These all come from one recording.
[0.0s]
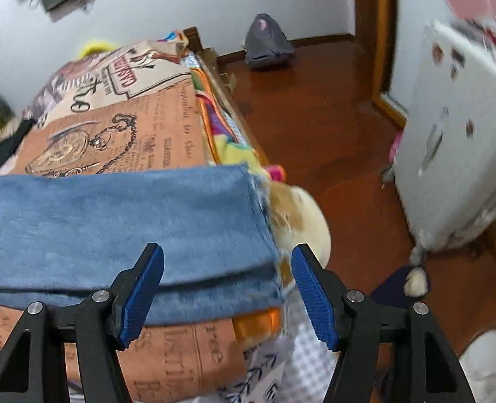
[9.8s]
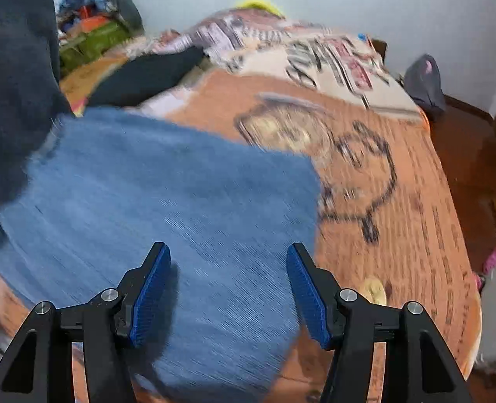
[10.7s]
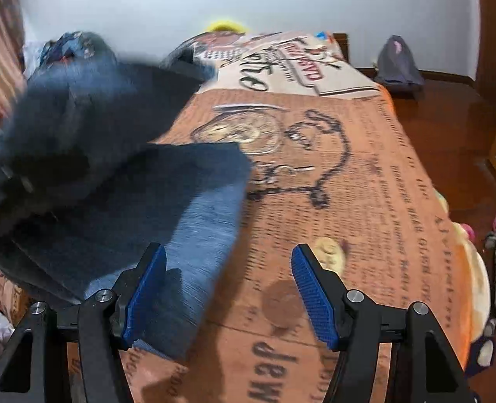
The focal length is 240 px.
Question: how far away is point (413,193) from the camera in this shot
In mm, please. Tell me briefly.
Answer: Approximately 227 mm.

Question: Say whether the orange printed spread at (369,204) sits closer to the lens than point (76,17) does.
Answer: yep

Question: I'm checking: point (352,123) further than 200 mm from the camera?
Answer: yep

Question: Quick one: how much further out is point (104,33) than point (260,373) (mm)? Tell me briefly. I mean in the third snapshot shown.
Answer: Around 1152 mm, I think.

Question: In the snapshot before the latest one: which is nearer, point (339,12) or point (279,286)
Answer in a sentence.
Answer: Point (279,286) is nearer the lens.

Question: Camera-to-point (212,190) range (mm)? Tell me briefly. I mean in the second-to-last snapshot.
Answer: Looks like 155 mm.

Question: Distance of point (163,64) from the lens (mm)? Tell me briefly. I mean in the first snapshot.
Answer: Looks like 476 mm.

